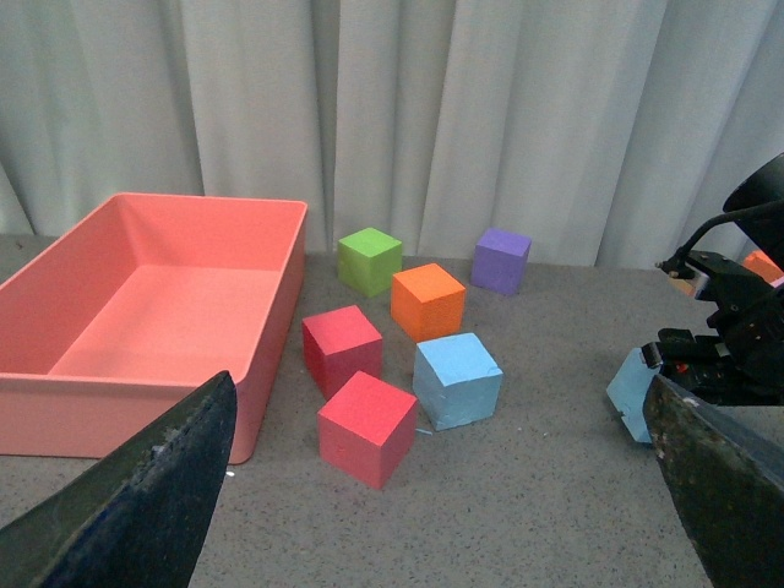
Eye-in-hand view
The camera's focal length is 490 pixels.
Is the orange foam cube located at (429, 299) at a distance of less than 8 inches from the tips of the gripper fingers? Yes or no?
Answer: no
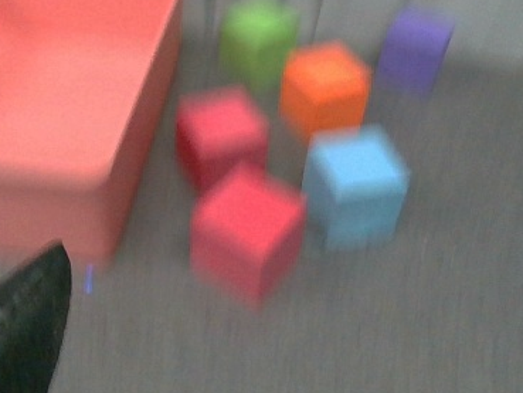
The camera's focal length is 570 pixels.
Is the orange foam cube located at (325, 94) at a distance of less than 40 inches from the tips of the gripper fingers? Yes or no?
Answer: yes
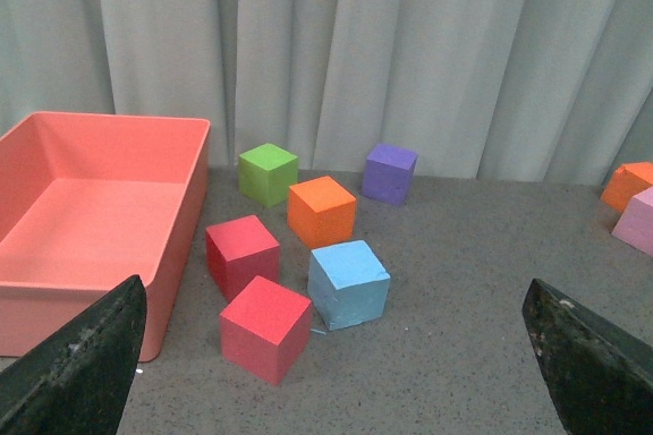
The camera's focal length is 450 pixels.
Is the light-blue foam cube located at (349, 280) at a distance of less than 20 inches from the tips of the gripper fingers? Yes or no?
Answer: yes
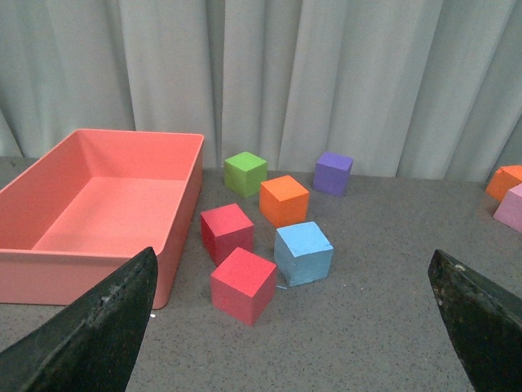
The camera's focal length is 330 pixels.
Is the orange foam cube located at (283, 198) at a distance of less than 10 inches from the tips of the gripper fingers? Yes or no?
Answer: no
